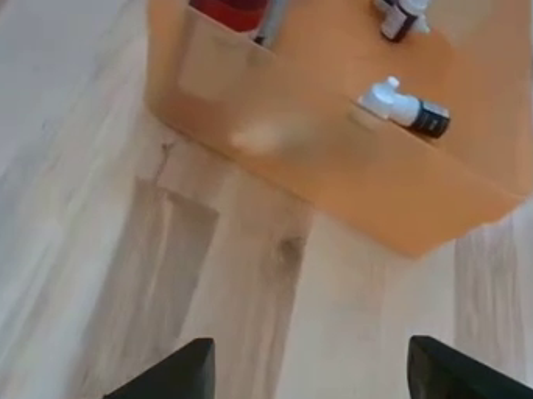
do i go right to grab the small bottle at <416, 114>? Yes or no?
yes

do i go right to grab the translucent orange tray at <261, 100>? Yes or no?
no

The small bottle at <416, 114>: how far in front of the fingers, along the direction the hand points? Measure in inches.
roughly 8.9 in

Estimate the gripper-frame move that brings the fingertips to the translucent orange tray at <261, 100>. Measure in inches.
0.6 in to the left, 2.0 in up, 5.0 in forward

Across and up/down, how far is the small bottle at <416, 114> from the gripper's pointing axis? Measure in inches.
3.1 in to the right, 1.7 in up

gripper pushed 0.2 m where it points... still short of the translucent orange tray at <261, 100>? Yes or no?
no

